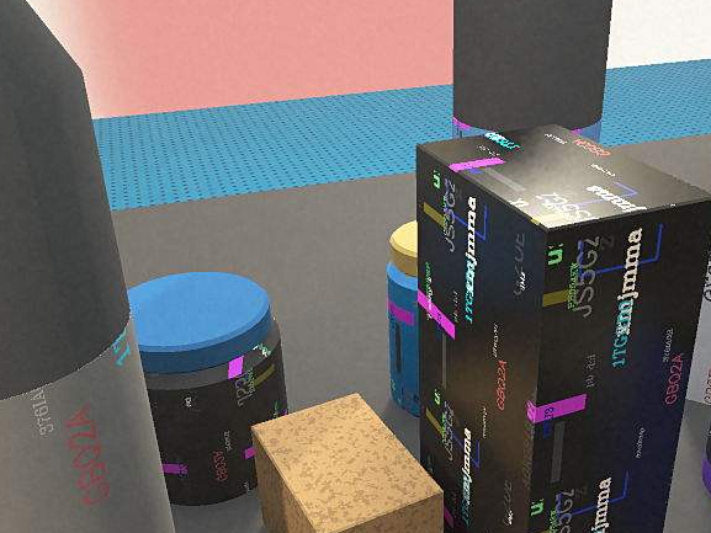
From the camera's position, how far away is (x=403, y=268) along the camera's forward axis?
1.409ft

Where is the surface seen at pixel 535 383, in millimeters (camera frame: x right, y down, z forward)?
(60, 39, 266)

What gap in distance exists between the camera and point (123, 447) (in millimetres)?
264

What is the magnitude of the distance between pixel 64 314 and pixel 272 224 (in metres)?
0.52

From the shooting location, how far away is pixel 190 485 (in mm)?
398

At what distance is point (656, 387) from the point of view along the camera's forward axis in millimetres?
286

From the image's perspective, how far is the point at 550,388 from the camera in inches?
10.54

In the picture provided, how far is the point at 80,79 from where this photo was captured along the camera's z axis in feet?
0.77

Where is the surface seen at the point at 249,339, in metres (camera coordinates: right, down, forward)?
(-0.050, 0.035, 0.387)

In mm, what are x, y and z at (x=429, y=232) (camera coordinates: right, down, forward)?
(30, -14, 329)

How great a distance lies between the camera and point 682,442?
0.43 m

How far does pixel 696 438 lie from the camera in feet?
1.43

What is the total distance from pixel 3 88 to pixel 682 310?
22.0 cm

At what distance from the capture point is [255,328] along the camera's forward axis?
39.0cm
